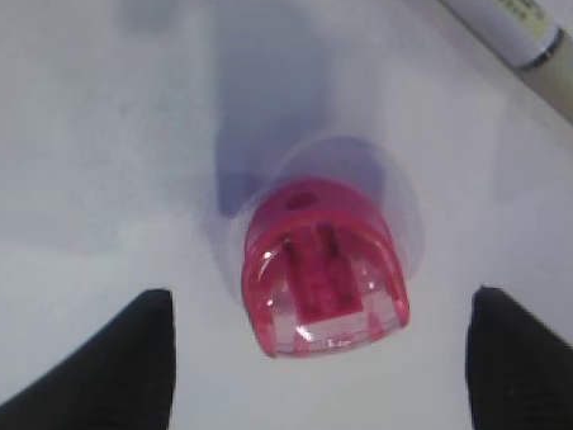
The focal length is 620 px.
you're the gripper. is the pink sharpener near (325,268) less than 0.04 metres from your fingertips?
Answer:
Yes.
